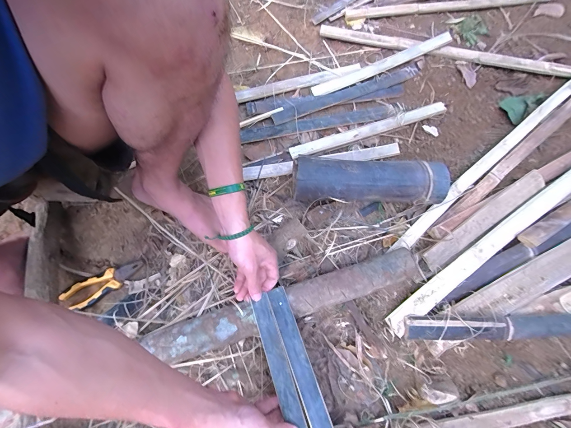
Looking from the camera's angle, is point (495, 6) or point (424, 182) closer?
point (424, 182)

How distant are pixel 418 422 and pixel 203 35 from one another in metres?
0.630

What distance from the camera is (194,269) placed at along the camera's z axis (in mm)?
532

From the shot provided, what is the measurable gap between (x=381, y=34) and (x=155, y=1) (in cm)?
78.3

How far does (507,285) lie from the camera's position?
55.0 cm

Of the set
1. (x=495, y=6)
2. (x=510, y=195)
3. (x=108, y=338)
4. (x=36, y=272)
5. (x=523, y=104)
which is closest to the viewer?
(x=108, y=338)

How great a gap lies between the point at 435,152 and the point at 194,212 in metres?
0.566

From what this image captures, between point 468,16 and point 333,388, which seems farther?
point 468,16

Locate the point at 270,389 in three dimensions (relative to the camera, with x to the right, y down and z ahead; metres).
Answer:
(-0.026, 0.316, 0.488)

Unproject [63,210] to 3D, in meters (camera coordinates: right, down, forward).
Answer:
(-0.460, -0.007, 0.563)

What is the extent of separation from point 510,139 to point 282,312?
0.652 m

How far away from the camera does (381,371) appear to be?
49.1 cm

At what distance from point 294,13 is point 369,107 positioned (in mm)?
365

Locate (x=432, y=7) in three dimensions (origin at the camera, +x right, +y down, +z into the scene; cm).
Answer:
(43.3, -60.7, 79.7)

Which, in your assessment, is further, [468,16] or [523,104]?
[468,16]

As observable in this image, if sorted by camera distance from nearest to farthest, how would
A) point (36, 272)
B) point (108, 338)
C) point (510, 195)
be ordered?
point (108, 338), point (36, 272), point (510, 195)

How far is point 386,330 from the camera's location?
0.517 metres

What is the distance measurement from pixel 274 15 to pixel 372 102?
0.386 metres

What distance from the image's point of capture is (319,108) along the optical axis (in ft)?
2.164

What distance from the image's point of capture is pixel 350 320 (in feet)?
1.735

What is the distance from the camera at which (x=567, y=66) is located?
70.7 cm

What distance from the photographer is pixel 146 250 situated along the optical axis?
55.1cm

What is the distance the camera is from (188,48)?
18.3 cm
